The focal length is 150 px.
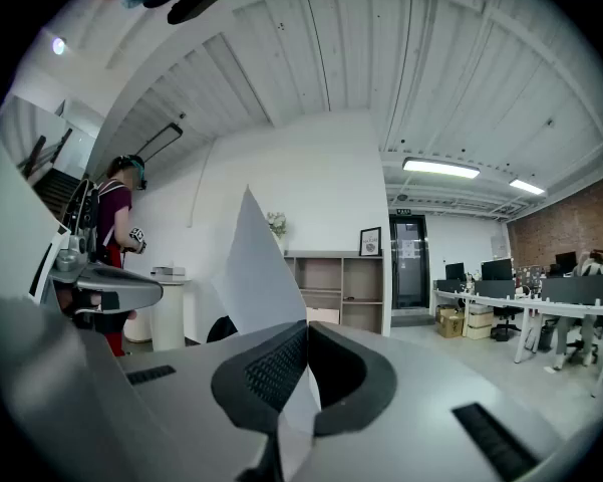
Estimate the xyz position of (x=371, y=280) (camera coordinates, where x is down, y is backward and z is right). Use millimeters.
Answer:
(280, -986, 497)

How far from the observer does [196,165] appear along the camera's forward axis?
1811mm

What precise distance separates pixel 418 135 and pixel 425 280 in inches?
136.35

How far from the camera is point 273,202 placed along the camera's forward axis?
4.339 ft

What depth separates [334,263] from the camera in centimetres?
108.2

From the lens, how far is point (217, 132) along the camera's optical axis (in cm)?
177.5

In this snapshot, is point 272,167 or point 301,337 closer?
point 301,337

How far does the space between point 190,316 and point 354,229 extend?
1.801 metres

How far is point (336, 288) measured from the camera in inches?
40.85

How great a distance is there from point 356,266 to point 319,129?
1.476m

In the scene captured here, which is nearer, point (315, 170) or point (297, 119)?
point (315, 170)

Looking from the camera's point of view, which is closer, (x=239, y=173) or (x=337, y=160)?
(x=337, y=160)

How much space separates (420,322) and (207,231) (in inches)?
174.06

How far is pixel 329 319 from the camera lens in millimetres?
911

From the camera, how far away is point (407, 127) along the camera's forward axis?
152.8 cm

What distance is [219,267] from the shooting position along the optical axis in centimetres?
131.1

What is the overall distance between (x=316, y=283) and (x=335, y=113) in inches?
73.54

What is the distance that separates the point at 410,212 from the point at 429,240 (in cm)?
99.6

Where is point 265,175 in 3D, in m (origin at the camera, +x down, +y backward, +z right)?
(-0.653, -1.422, -0.360)

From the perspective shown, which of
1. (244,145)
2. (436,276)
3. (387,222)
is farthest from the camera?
(436,276)

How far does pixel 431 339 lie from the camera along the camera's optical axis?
187.5 centimetres

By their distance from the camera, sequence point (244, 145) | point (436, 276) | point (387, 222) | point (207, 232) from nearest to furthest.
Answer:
point (387, 222) < point (207, 232) < point (244, 145) < point (436, 276)

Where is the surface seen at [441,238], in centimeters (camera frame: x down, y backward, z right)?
(-10.5, -340.5, 407.3)
